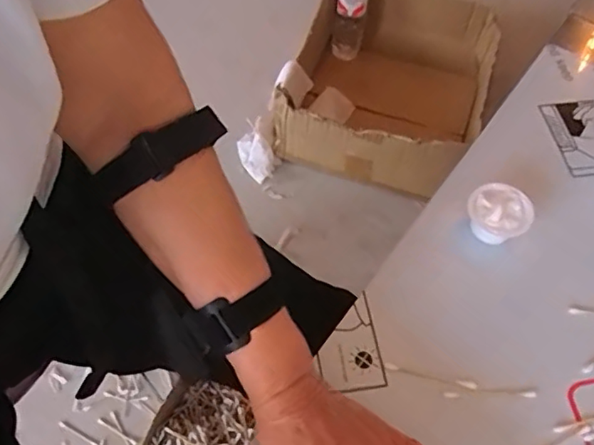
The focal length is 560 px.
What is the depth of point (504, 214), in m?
0.476
